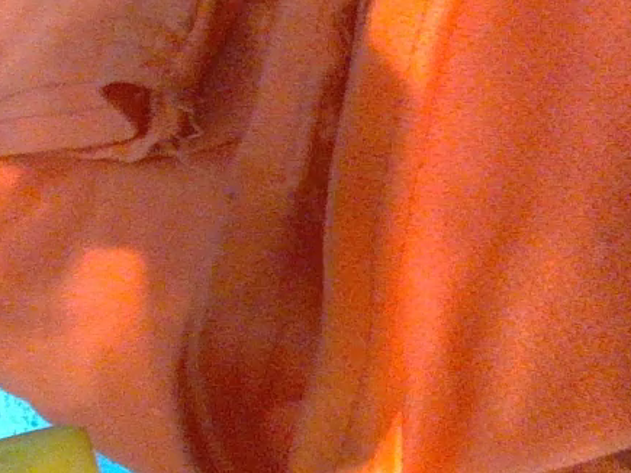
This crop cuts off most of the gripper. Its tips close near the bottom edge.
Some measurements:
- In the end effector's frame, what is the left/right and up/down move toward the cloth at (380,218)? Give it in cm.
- Right: 0.1 centimeters, up: 3.4 centimeters.
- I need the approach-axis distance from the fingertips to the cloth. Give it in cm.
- 2.2 centimeters.
